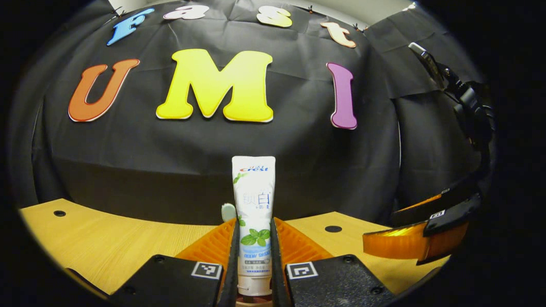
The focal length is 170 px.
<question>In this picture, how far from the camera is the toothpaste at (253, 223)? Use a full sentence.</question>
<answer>The toothpaste at (253, 223) is at a depth of 0.126 metres.</answer>
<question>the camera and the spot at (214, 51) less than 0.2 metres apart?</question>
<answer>no</answer>
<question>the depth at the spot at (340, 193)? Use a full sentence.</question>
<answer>The spot at (340, 193) appears at a camera distance of 0.567 metres.</answer>
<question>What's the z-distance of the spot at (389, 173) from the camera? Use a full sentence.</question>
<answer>The distance between the lens and the spot at (389, 173) is 0.665 metres.</answer>
